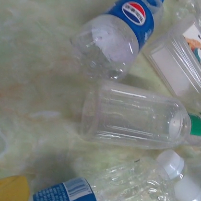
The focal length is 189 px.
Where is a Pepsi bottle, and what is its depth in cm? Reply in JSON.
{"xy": [114, 33], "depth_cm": 17.2}
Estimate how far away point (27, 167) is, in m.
0.183
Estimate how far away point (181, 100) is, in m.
0.257
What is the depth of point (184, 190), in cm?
20.6
